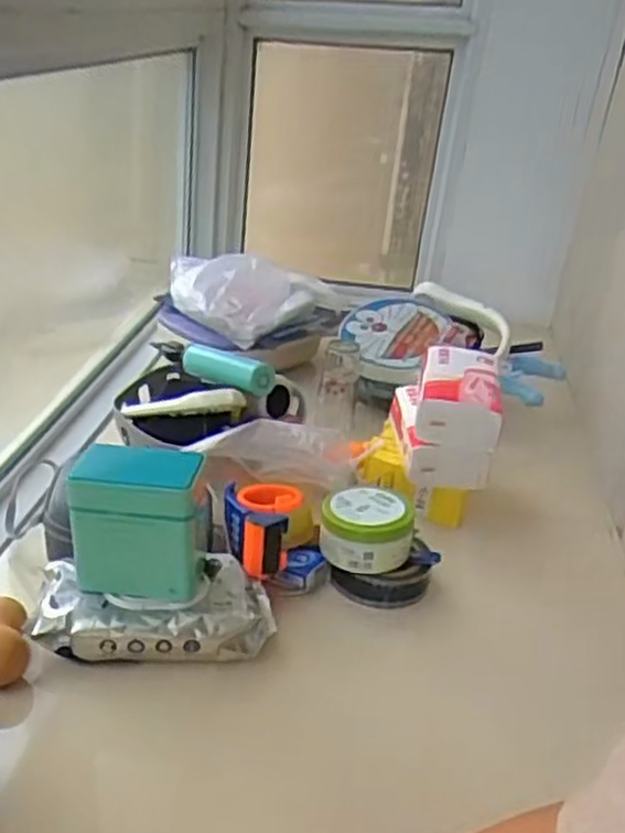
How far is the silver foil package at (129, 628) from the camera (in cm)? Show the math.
Edge pixels: (35, 610), (271, 608)
Actual span: about 22.7 cm
Span in pixels = sqrt((271 - 35)^2 + (610 - 608)^2) = 236 px
Focal length: about 820 px
Depth = focal length * actual span / span in pixels = 820 * 22.7 / 236 = 78.9 cm
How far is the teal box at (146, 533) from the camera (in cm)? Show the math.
Edge pixels: (137, 447), (137, 601)
Actual span: about 14.5 cm
Span in pixels = 601 - 447 = 154 px
Depth = focal length * actual span / span in pixels = 820 * 14.5 / 154 = 77.2 cm
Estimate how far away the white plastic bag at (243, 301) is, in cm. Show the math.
Edge pixels: (171, 264), (310, 318)
Actual span: about 24.6 cm
Span in pixels = sqrt((310 - 171)^2 + (318 - 264)^2) = 149 px
Depth = focal length * actual span / span in pixels = 820 * 24.6 / 149 = 135.4 cm
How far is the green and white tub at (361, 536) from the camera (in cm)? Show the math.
Edge pixels: (319, 530), (415, 530)
Actual span: about 10.0 cm
Span in pixels = 415 - 319 = 96 px
Depth = focal length * actual span / span in pixels = 820 * 10.0 / 96 = 85.4 cm
